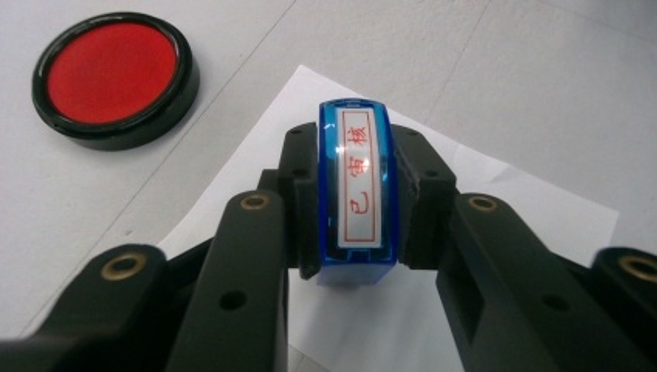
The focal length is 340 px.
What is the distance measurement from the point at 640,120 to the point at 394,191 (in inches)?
5.58

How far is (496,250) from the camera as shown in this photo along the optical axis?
0.209ft

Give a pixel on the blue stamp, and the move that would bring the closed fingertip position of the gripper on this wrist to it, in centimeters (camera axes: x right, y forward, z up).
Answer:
(357, 189), offset (0.3, -1.3, -0.6)

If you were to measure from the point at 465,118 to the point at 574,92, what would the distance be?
0.187 feet

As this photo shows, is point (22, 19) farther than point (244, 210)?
Yes

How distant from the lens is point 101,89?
14.5cm

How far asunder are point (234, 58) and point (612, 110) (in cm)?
18.2

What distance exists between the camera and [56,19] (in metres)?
0.17

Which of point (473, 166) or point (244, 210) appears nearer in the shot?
point (244, 210)

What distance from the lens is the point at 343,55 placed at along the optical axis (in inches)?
6.55

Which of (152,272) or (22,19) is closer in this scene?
(152,272)

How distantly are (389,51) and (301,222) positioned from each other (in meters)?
0.12

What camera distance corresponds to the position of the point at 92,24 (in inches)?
6.15

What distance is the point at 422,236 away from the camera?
3.49 inches

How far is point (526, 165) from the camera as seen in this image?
0.476 ft

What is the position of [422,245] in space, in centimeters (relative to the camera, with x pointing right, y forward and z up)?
(2.5, 9.0, -1.6)

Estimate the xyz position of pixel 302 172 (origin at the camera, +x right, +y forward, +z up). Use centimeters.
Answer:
(-0.7, 8.8, 0.3)

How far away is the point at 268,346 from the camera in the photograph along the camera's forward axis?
0.151 ft
